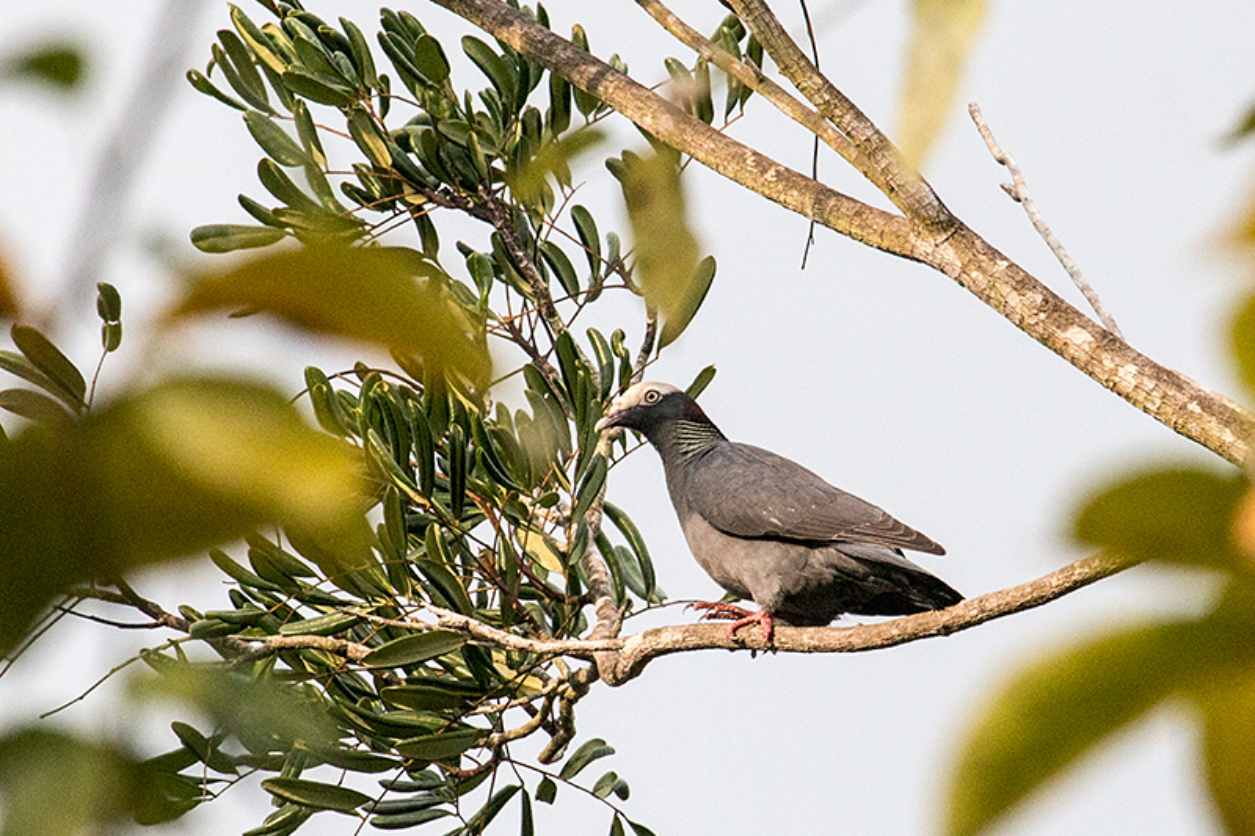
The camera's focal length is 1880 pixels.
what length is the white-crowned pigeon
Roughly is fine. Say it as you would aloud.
Thirty-four centimetres
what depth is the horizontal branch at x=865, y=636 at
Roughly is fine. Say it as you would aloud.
One hundred twenty-eight centimetres
